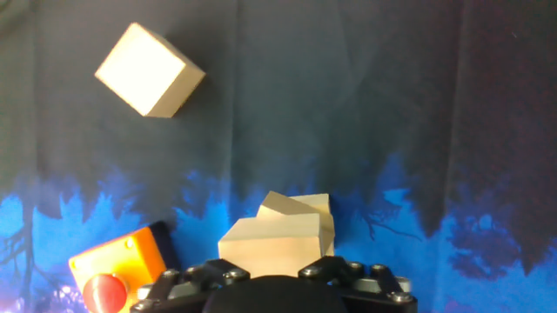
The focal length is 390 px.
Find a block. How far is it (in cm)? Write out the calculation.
Location: (150, 74)
Opposite edges: (115, 46), (183, 102)
Size in the image = sqrt((183 - 115)**2 + (102 - 46)**2) = 88 px
Physical size ~ 8.1 cm
Distance = focal length * physical size / size in the image = 390 * 8.1 / 88 = 35.9 cm
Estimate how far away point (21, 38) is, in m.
0.43
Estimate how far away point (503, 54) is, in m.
0.37
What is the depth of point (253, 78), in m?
0.40
